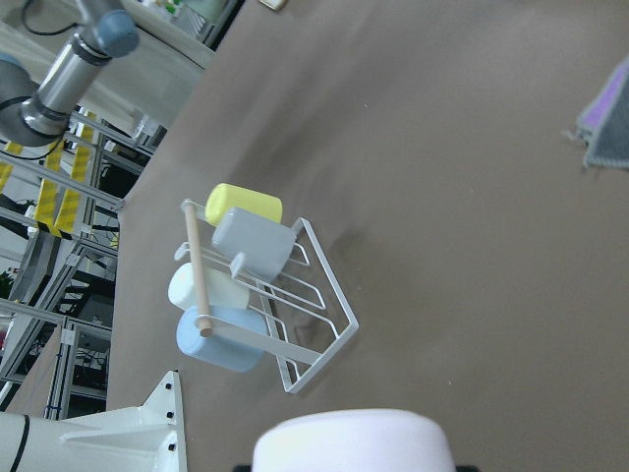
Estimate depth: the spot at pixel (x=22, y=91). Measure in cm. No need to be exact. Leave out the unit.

97

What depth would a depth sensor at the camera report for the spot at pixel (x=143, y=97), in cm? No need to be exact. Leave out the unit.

214

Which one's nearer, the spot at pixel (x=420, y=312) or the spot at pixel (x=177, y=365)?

spot at pixel (x=420, y=312)

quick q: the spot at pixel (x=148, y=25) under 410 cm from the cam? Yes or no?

yes

